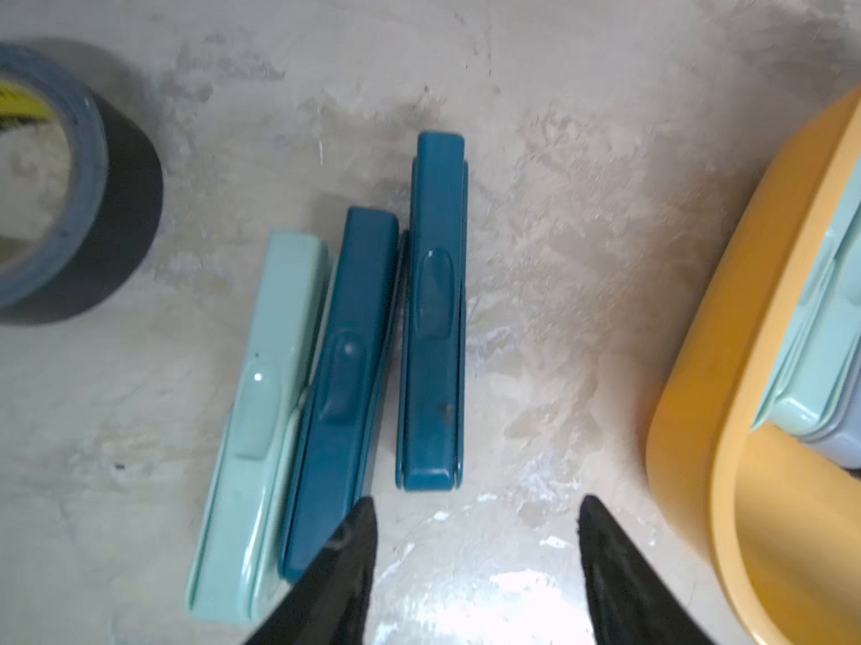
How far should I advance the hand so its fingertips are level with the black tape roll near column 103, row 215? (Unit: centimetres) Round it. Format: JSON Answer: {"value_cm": 9}
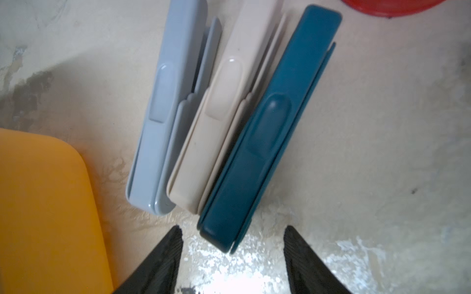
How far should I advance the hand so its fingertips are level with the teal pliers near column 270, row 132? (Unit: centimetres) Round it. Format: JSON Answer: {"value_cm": 2}
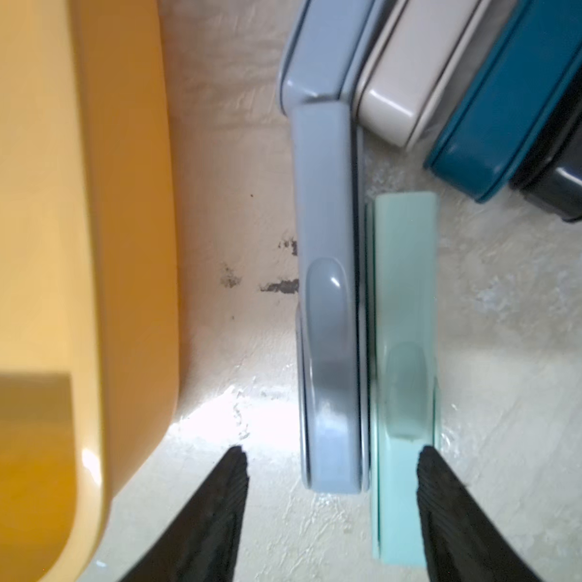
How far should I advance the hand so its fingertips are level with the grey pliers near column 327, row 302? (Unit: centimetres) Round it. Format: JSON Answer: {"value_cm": 4}
